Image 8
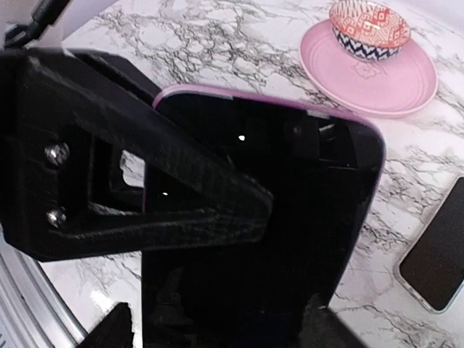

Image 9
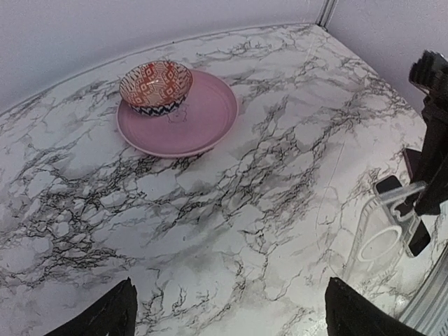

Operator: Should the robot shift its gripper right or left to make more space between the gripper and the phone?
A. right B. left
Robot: B. left
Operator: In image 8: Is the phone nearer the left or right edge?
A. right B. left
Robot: A. right
